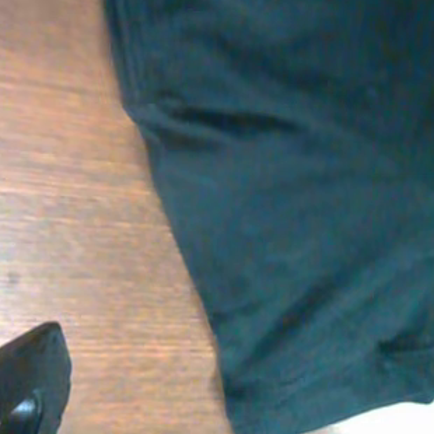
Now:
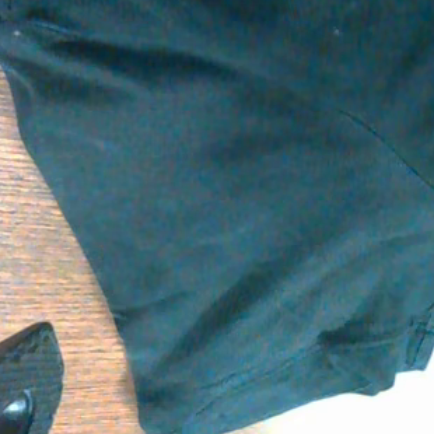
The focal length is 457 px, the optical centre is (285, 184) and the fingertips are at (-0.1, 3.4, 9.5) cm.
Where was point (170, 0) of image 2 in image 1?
[251, 78]
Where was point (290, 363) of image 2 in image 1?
[352, 367]
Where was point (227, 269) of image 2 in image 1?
[296, 281]
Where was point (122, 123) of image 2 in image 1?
[220, 167]
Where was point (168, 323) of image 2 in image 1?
[249, 326]
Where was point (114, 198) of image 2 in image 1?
[210, 223]
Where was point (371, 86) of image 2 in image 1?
[402, 132]
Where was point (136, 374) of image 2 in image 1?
[223, 371]
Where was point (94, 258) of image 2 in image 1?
[193, 270]
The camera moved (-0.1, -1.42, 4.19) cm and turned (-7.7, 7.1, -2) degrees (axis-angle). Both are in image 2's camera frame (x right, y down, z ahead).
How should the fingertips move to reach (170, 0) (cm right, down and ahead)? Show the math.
Match in image 1: (251, 78)
Lens distortion: small
Without the rotation = (251, 78) rotated by (7.7, -7.1, 2) degrees = (196, 6)
Parallax in x = 196 - 170 = 26 px
Pixels from centre = 196 - 285 = -89 px
Depth = (focal length · move right - pixels from centre · move ahead) / parallax = (457 · (-0.1) - (-89) · 4.19) / 26 = (-45.7 - (-372.91)) / 26 = 327.21 / 26 = 12.6 cm
Right of the camera = (x - centre x) · depth / focal length = (170 - 285) · 12.6 / 457 = -3.2 cm
Down from the camera = (y - centre y) · depth / focal length = (0 - 184) · 12.6 / 457 = -5.1 cm
From the fingertips = (right, down, depth) - fingertips = (-3.2, -5.1, 12.6) - (-0.1, 3.4, 9.5) = (-3.1, -8.5, 3.1) cm
Would the fingertips close on that exact spot? no
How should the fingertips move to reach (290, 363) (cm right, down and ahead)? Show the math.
Match in image 1: (352, 367)
Lens distortion: small
Without the rotation = (352, 367) rotated by (7.7, -7.1, 2) degrees = (288, 299)
Parallax in y = 299 - 363 = -64 px
Pixels from centre = 299 - 184 = 115 px
Depth = (focal length · move down - pixels from centre · move ahead) / parallax = (457 · (-1.42) - 115 · 4.19) / (-64) = (-648.94 - 481.85) / (-64) = -1130.79 / (-64) = 17.7 cm
Right of the camera = (x - centre x) · depth / focal length = (290 - 285) · 17.7 / 457 = 0.2 cm
Down from the camera = (y - centre y) · depth / focal length = (363 - 184) · 17.7 / 457 = 6.9 cm
From the fingertips = (right, down, depth) - fingertips = (0.2, 6.9, 17.7) - (-0.1, 3.4, 9.5) = (0.3, 3.5, 8.2) cm
Would the fingertips close on that exact spot? no
